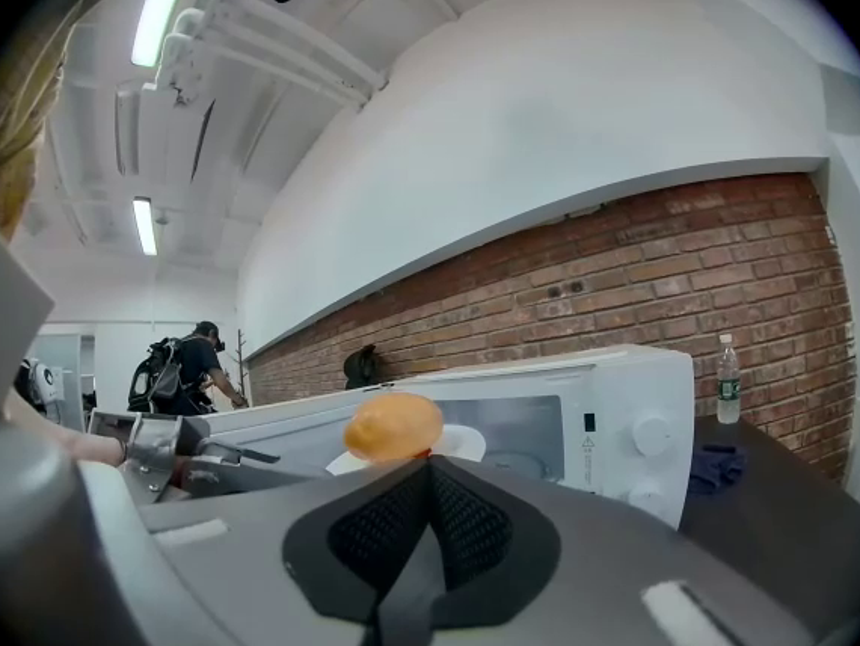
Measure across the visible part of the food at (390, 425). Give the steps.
Real size: about 9.1 cm
Edges: (345, 431), (442, 420)
Size in pixels = sqrt((442 - 345)^2 + (431 - 420)^2) = 98 px
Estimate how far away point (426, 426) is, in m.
0.198
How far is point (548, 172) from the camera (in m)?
0.525
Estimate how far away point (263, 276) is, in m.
2.152
